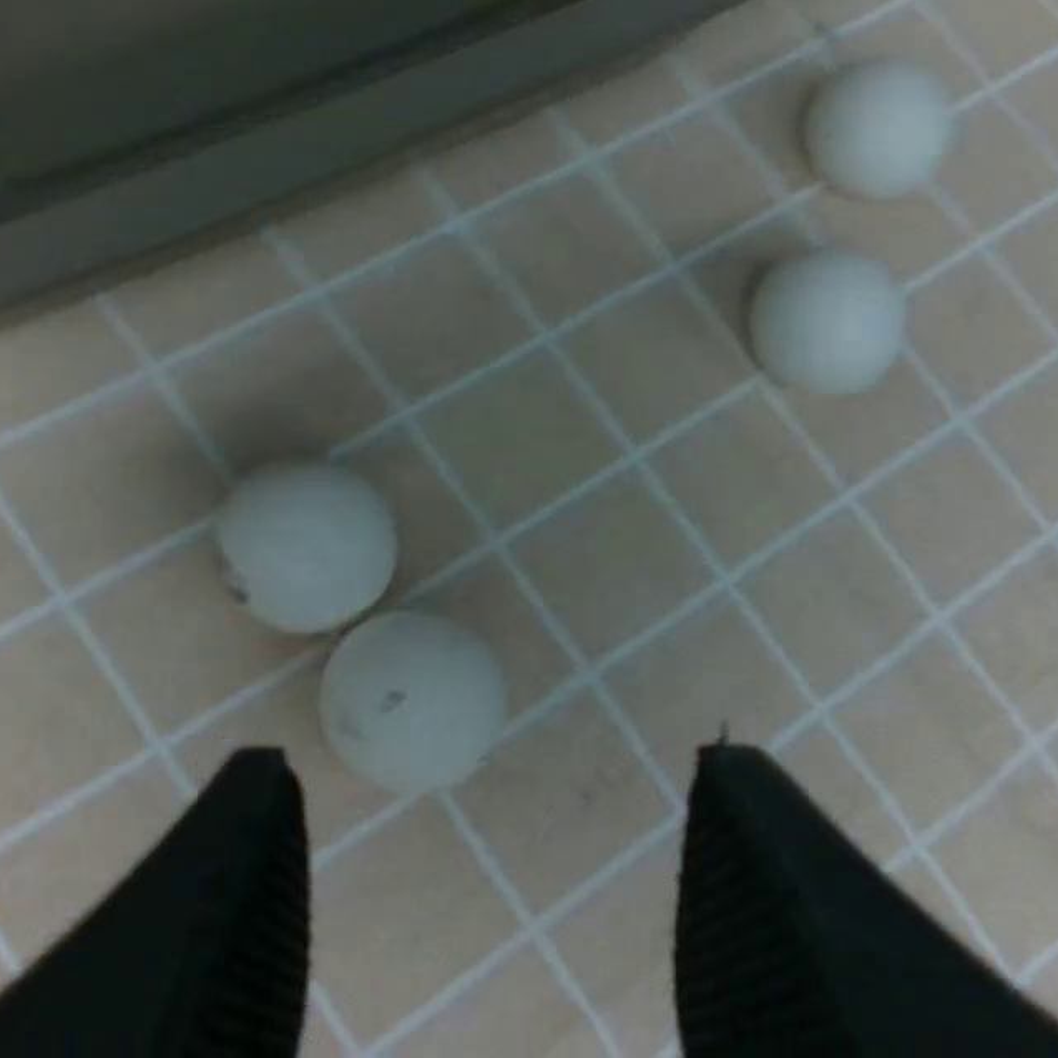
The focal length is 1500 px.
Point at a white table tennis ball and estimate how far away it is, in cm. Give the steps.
Position in the image: (416, 690)
Edge pixels: (329, 661), (494, 743)
Size in the image = sqrt((494 - 329)^2 + (743 - 661)^2) = 184 px
Real size ≈ 3.9 cm
Distance from the camera = focal length * real size / size in the image = 1500 * 3.9 / 184 = 31.8 cm
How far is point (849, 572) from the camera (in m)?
0.395
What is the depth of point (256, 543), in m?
0.317
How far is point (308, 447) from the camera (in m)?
0.363
